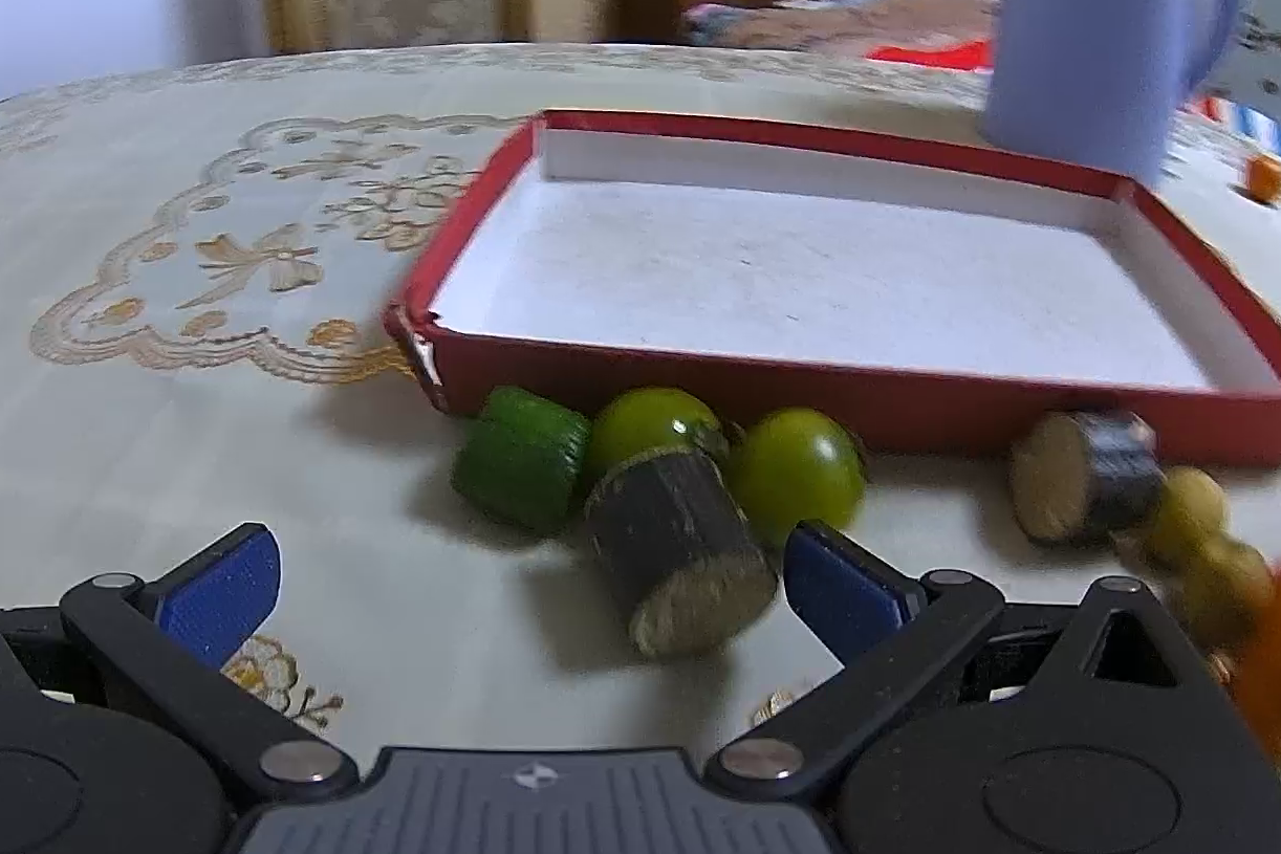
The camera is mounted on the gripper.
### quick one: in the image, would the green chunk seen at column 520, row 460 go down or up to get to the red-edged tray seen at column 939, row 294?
Up.

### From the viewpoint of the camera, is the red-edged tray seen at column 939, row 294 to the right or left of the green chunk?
Right.

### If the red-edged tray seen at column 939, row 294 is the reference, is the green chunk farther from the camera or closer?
Closer.

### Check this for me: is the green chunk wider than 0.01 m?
Yes.

